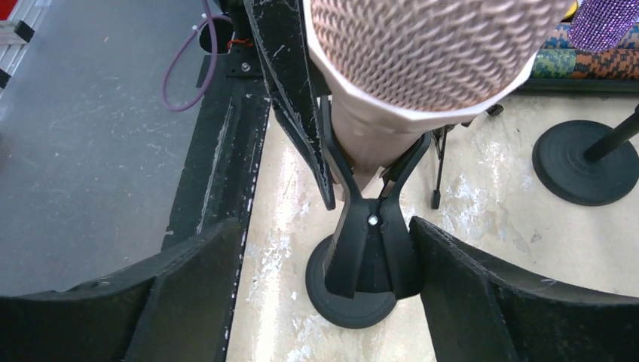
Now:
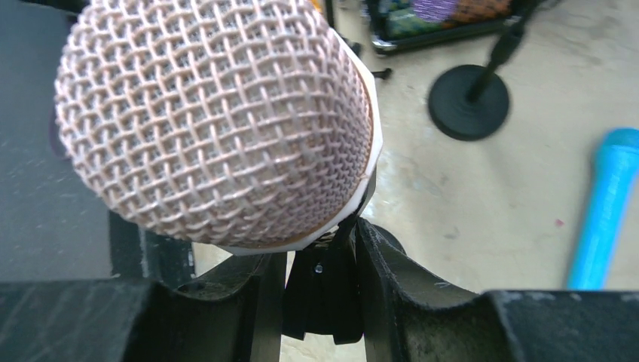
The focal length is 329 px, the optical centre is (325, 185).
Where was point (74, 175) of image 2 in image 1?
[164, 129]
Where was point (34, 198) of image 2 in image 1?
[124, 140]
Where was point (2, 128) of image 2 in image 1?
[121, 75]
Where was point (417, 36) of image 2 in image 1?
[539, 78]
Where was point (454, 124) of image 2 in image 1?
[561, 179]
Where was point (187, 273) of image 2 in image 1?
[235, 251]
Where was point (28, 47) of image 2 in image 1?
[164, 14]
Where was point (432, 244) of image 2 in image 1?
hidden
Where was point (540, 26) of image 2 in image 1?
out of view
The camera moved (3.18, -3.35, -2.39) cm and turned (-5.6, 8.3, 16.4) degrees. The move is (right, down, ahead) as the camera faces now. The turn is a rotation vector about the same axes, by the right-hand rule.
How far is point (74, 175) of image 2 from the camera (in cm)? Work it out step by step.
Match in image 1: (164, 129)
Lens distortion: small
Corrected for the turn = (164, 129) rotated by (5.6, -8.3, -16.4) degrees = (82, 150)
Shift in y = 150 - 175 = -25 px
Pixels from centre = 150 - 185 = -35 px
Depth = (focal length * move down - pixels from centre * move ahead) / shift = (329 * (-3.35) - (-35) * (-2.39)) / (-25) = (-1102.15 - 83.65) / (-25) = -1185.8 / (-25) = 47.4 cm
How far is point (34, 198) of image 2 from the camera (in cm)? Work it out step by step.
Match in image 1: (124, 140)
Lens distortion: small
Corrected for the turn = (124, 140) rotated by (5.6, -8.3, -16.4) degrees = (39, 174)
Shift in y = 174 - 198 = -24 px
Pixels from centre = 174 - 185 = -11 px
Depth = (focal length * move down - pixels from centre * move ahead) / shift = (329 * (-3.35) - (-11) * (-2.39)) / (-24) = (-1102.15 - 26.29) / (-24) = -1128.44 / (-24) = 47.0 cm
